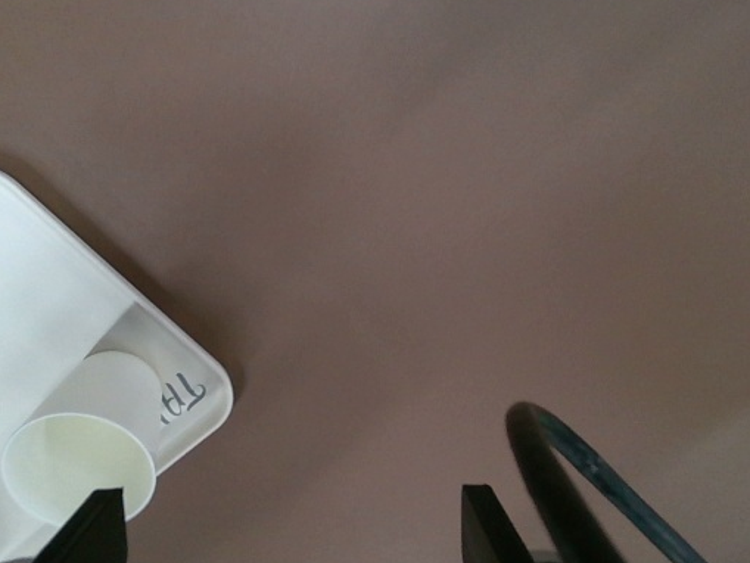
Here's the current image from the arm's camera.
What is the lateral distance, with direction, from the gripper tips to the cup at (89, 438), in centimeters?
From here, 12 cm to the left.

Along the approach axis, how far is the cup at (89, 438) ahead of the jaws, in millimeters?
That'd be 145 mm.

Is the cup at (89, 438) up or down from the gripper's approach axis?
Shift down.

